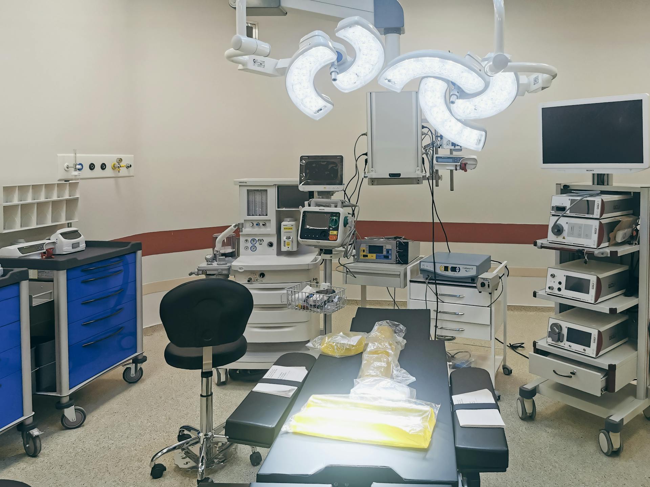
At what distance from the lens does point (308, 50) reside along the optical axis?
5.07 feet

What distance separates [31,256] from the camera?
10.0 ft

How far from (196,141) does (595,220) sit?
3.49 metres

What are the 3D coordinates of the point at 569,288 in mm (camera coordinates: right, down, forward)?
(1331, 244, 2863)

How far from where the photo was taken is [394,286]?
11.6 ft

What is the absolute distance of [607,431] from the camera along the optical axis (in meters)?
2.65

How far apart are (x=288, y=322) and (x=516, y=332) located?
2.25m

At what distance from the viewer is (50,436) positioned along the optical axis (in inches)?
114

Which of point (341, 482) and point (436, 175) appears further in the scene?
point (436, 175)

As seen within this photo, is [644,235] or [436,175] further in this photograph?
[436,175]

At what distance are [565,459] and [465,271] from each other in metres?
1.17

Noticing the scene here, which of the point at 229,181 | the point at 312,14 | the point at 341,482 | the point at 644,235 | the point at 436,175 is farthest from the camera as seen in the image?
the point at 229,181

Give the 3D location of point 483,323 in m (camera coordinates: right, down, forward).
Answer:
(0.98, 0.50, 3.27)

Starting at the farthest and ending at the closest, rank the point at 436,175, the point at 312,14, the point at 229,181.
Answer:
the point at 229,181, the point at 436,175, the point at 312,14

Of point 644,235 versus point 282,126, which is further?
point 282,126

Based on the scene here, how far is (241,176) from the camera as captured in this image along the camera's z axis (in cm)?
518

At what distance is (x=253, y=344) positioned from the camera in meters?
3.57

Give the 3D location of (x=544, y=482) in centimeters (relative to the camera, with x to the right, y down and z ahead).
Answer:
(102, 111, 245)

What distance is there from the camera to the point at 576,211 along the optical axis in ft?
9.15

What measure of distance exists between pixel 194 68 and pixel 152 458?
3.52 metres

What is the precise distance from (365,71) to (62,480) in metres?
2.32

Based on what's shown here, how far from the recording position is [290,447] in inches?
64.6

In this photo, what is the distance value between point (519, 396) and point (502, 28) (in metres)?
2.30
